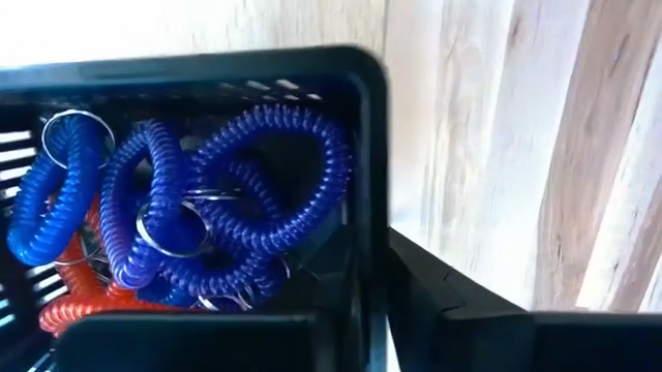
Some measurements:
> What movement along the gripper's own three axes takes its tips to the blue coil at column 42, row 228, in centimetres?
10.9 cm to the left, 0.4 cm up and 0.4 cm forward
